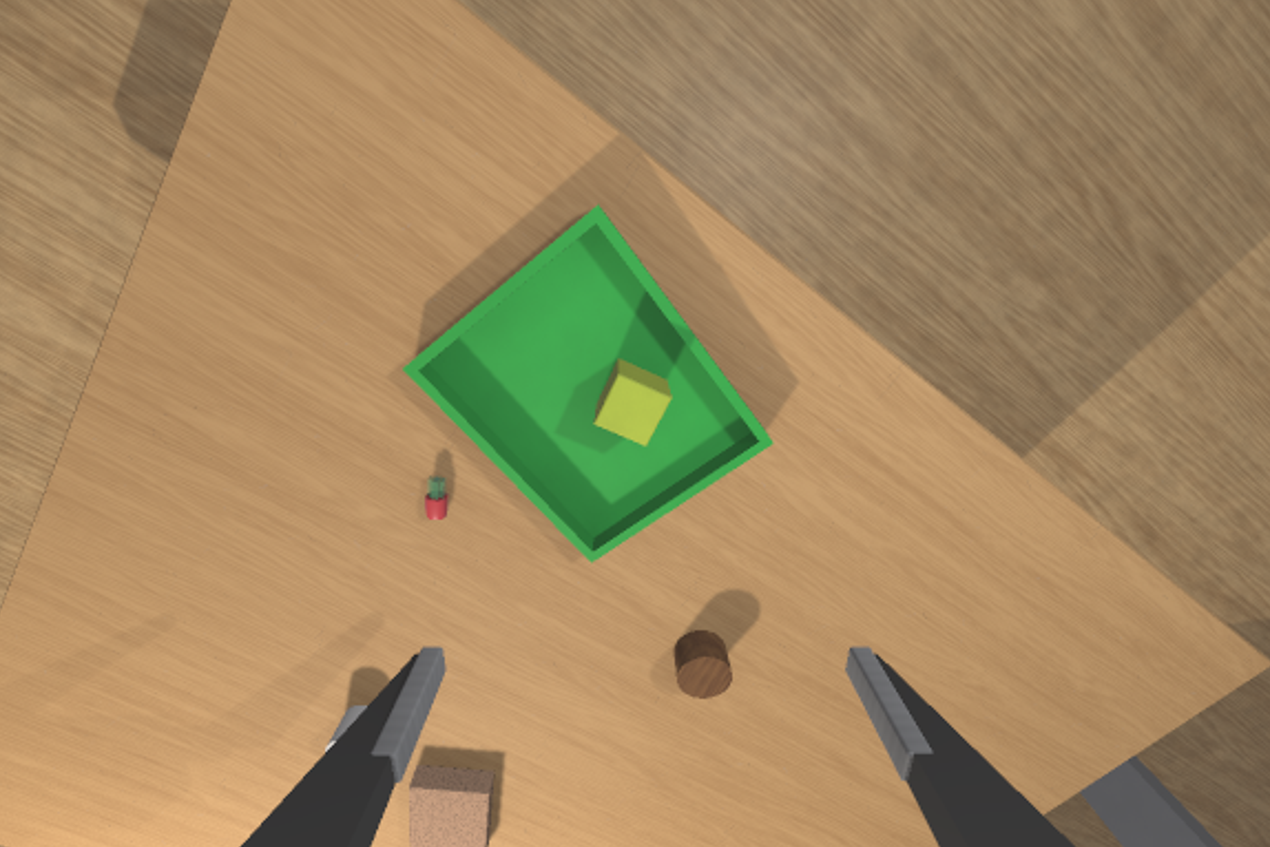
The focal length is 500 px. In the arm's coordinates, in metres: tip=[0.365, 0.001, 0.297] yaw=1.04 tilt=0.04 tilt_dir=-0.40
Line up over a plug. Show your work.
Plug: pixel (436, 498)
Going straight down, the gripper lands at: (630, 393)
Offset right in the picture ≈ -0.146 m
Offset up in the picture ≈ -0.097 m
Picture right, in the arm's axes = (cos(yaw), sin(yaw)) = (cos(1.04), sin(1.04)) = (0.506, 0.862)
Picture up, in the arm's axes = (-sin(yaw), cos(yaw)) = (-0.862, 0.506)
Move = offset right × picture right + offset up × picture up = -0.146 × (0.506, 0.862) + (-0.097) × (-0.862, 0.506) = (0.010, -0.175) m
Goal = tip + move = (0.365, 0.001) + (0.010, -0.175) = (0.375, -0.174) m
Length of the move = √(0.010² + (-0.175)²) = 0.175 m
Lined up to begin with (within 0.02 m)? 0.175 ≥ 0.02, so no
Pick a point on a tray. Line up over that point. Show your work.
Tray: pixel (558, 383)
Going straight down, the gripper lands at: (630, 393)
Offset right in the picture ≈ -0.051 m
Offset up in the picture ≈ -0.007 m
Picture right, in the arm's axes = (cos(yaw), sin(yaw)) = (cos(1.04), sin(1.04)) = (0.506, 0.862)
Picture up, in the arm's axes = (-sin(yaw), cos(yaw)) = (-0.862, 0.506)
Move = offset right × picture right + offset up × picture up = -0.051 × (0.506, 0.862) + (-0.007) × (-0.862, 0.506) = (-0.020, -0.048) m
Goal = tip + move = (0.365, 0.001) + (-0.020, -0.048) = (0.345, -0.047) m
Length of the move = √((-0.020)² + (-0.048)²) = 0.052 m
Lined up to begin with (within 0.02 m)? 0.052 ≥ 0.02, so no
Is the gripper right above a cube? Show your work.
Cube: pixel (631, 403)
Going straight down, the gripper lands at: (630, 393)
Offset right in the picture ≈ 0.001 m
Offset up in the picture ≈ -0.008 m
Picture right, in the arm's axes = (cos(yaw), sin(yaw)) = (cos(1.04), sin(1.04)) = (0.506, 0.862)
Picture up, in the arm's axes = (-sin(yaw), cos(yaw)) = (-0.862, 0.506)
Move = offset right × picture right + offset up × picture up = 0.001 × (0.506, 0.862) + (-0.008) × (-0.862, 0.506) = (0.007, -0.003) m
Goal = tip + move = (0.365, 0.001) + (0.007, -0.003) = (0.372, -0.002) m
Length of the move = √(0.007² + (-0.003)²) = 0.008 m
Lined up (within 0.02 m)? 0.008 < 0.02, so yes
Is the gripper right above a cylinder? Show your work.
Cylinder: pixel (702, 664)
Going straight down, the gripper lands at: (630, 393)
Offset right in the picture ≈ 0.065 m
Offset up in the picture ≈ -0.247 m
Picture right, in the arm's axes = (cos(yaw), sin(yaw)) = (cos(1.04), sin(1.04)) = (0.506, 0.862)
Picture up, in the arm's axes = (-sin(yaw), cos(yaw)) = (-0.862, 0.506)
Move = offset right × picture right + offset up × picture up = 0.065 × (0.506, 0.862) + (-0.247) × (-0.862, 0.506) = (0.246, -0.069) m
Goal = tip + move = (0.365, 0.001) + (0.246, -0.069) = (0.611, -0.068) m
Length of the move = √(0.246² + (-0.069)²) = 0.255 m
Lined up (within 0.02 m)? 0.255 ≥ 0.02, so no
